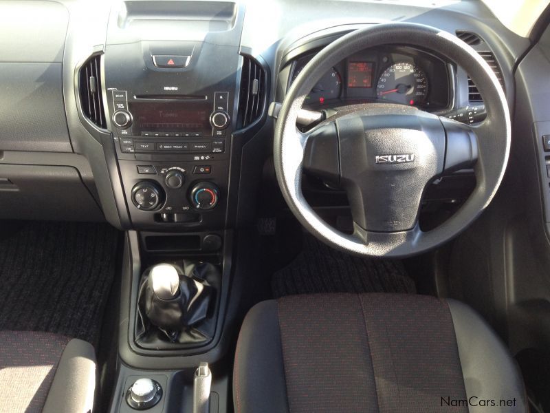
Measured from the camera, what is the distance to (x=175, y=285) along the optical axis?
1.20 metres

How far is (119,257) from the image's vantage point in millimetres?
2045

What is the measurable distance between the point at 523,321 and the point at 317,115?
79cm

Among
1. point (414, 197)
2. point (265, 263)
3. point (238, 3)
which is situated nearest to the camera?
point (414, 197)

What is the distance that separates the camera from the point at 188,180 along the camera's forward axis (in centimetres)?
126

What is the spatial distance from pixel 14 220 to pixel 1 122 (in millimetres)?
925

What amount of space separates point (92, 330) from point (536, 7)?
157 cm

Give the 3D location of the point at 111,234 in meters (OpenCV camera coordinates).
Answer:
(-0.65, 0.11, 2.11)

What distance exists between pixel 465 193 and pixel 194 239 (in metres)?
0.73

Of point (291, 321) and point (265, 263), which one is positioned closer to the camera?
point (291, 321)

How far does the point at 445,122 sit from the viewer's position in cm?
111

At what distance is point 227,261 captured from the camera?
146cm

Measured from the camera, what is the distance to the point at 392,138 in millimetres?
1059

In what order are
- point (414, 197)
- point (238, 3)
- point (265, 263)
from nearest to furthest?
point (414, 197)
point (238, 3)
point (265, 263)

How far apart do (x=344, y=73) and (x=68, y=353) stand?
888 mm

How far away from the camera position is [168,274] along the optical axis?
46.8 inches

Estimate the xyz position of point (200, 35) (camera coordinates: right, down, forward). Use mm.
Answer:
(-171, -391, 1218)

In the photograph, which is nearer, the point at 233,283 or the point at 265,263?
the point at 233,283

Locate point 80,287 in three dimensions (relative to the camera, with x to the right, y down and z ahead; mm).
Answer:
(-700, 291, 1920)

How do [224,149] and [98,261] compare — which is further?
[98,261]

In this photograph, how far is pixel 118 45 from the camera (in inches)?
47.1

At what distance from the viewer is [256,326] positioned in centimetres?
117

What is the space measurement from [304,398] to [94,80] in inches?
32.2
